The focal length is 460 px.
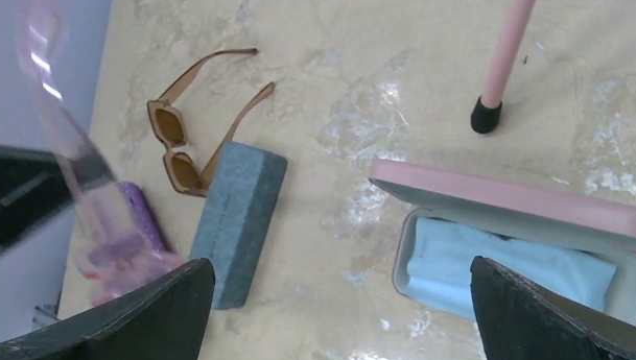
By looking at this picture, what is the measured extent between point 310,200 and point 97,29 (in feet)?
2.023

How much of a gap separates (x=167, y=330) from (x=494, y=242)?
0.243 metres

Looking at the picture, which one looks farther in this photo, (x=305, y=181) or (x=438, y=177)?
(x=305, y=181)

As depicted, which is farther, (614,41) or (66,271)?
(66,271)

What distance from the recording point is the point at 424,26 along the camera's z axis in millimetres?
384

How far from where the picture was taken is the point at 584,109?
11.46 inches

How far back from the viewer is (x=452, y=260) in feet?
1.040

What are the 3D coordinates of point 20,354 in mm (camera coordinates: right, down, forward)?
(-47, 28, 72)

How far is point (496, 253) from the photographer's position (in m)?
0.299

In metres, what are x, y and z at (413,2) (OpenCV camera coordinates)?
(0.082, -0.152, 0.396)

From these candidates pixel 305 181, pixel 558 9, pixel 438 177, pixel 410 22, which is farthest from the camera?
pixel 305 181

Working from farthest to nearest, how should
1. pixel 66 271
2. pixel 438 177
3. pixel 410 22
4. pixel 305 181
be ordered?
pixel 66 271
pixel 305 181
pixel 410 22
pixel 438 177

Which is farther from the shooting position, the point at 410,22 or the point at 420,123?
the point at 410,22

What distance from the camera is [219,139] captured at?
53.1 centimetres

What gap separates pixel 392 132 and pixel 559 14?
147 mm

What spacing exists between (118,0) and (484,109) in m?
0.680

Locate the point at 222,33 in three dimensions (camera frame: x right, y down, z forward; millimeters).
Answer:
(-114, -175, 566)

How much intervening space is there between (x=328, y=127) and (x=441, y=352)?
0.221m

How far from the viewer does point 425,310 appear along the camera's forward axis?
1.094 feet

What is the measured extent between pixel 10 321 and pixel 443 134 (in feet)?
2.423

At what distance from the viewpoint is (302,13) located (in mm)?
483

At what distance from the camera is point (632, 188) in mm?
264

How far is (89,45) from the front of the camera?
816 mm
